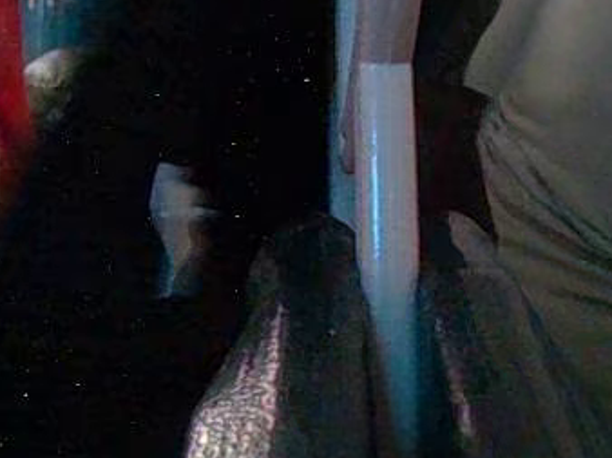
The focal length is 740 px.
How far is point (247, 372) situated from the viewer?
6.6cm

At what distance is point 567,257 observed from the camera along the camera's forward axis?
79.9 cm

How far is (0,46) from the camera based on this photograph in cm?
73.0

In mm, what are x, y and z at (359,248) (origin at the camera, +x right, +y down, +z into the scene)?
(6, 2, 81)

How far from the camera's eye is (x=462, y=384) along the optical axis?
0.211 ft

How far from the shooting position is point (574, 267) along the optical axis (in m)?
0.79

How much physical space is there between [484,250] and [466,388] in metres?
0.02

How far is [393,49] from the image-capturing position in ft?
0.28

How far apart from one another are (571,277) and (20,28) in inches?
25.93

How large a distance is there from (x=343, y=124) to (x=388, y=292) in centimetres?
2.8

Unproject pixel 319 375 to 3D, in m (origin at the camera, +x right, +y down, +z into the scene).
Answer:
(0.001, 0.013, 0.064)

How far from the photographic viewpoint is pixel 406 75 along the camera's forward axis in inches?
3.42

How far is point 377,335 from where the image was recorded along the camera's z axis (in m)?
0.08

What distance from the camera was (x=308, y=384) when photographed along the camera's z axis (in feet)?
0.21

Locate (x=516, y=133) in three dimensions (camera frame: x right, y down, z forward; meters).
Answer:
(0.259, -0.118, 0.888)

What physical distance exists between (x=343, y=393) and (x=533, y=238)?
80.8 centimetres

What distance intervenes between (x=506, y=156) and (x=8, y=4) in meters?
0.59
